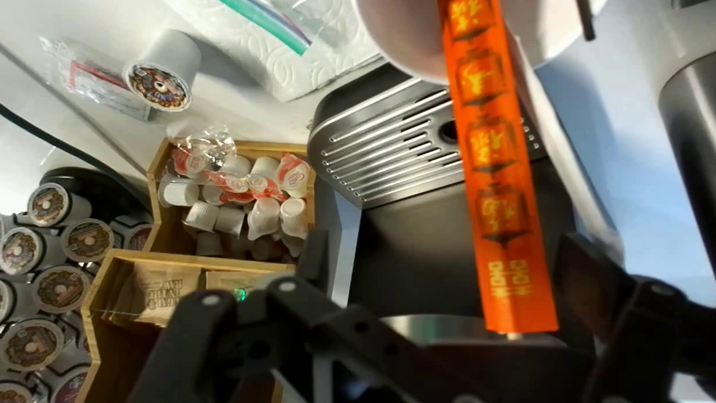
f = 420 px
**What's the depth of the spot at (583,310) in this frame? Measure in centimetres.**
Roughly 14.1 cm from the viewpoint.

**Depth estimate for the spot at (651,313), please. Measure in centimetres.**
The depth is 9.9 cm.

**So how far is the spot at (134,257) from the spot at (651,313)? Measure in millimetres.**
roughly 381 mm

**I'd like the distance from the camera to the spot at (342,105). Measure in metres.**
The camera is 0.333 m from the spot at (342,105).

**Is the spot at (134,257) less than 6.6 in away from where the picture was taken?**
no

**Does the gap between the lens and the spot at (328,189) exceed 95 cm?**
no

